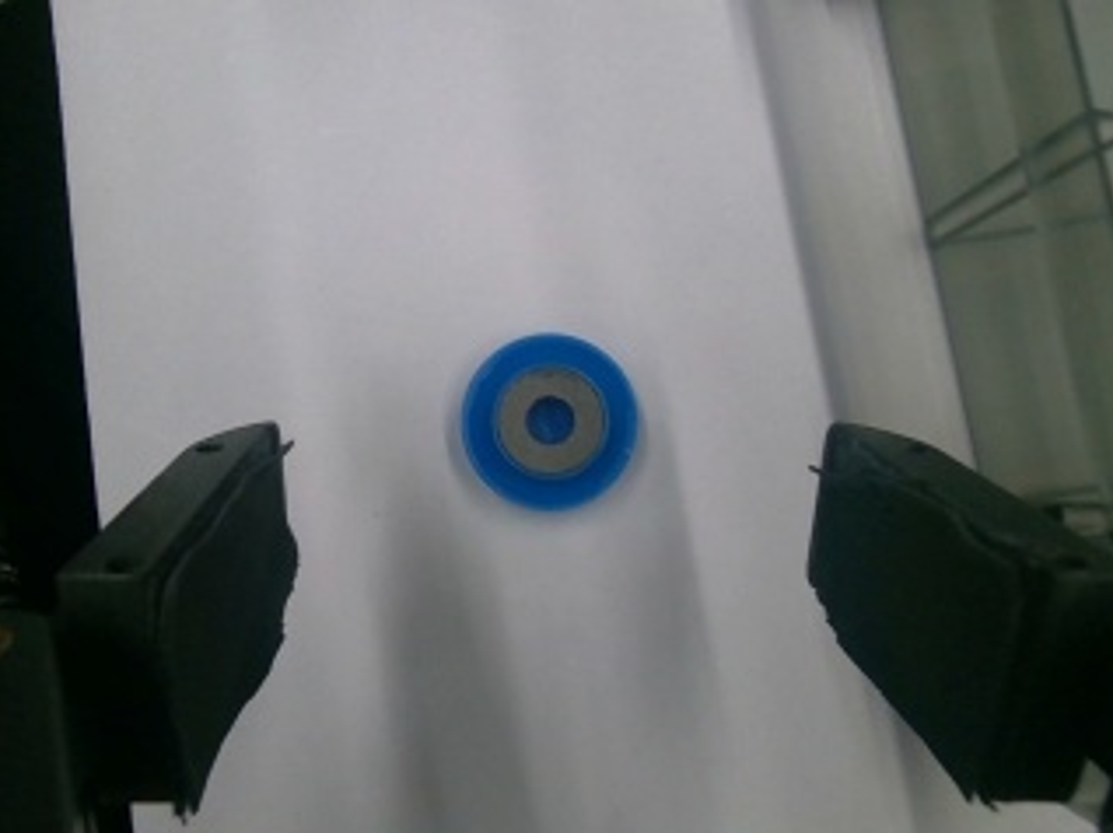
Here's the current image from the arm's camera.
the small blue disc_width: 2.8 centimetres
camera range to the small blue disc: 12.8 centimetres
